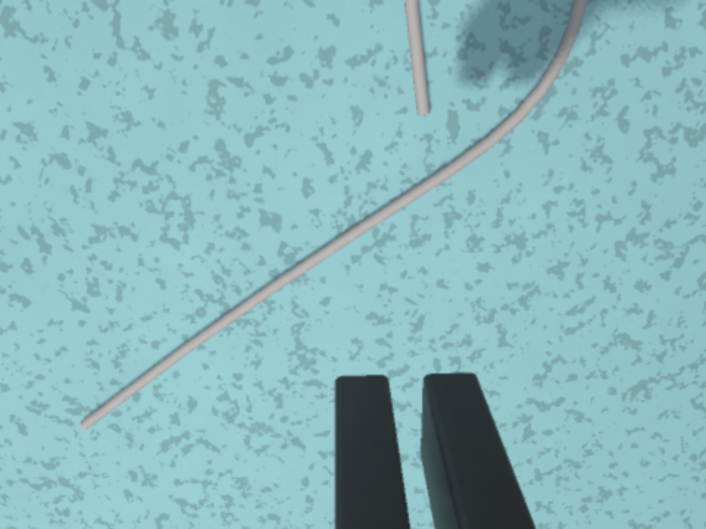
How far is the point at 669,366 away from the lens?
26.1cm

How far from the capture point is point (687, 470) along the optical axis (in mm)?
283

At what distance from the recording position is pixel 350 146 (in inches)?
8.78

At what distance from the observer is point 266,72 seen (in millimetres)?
213

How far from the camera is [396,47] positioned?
0.691 ft

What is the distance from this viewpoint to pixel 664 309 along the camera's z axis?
0.823 feet

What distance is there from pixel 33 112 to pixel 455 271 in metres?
0.17

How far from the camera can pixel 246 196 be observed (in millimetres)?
230

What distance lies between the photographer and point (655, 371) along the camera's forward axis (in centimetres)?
26.2

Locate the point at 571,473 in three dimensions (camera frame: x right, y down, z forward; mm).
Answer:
(99, 96, 282)

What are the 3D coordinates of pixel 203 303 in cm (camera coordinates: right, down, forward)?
(-6.1, 1.6, 24.6)

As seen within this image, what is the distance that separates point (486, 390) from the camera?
0.867 ft

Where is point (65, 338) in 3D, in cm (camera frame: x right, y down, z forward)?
(-12.0, 3.1, 25.1)

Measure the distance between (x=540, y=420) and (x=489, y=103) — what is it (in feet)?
0.46

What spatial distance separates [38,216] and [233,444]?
0.415 ft
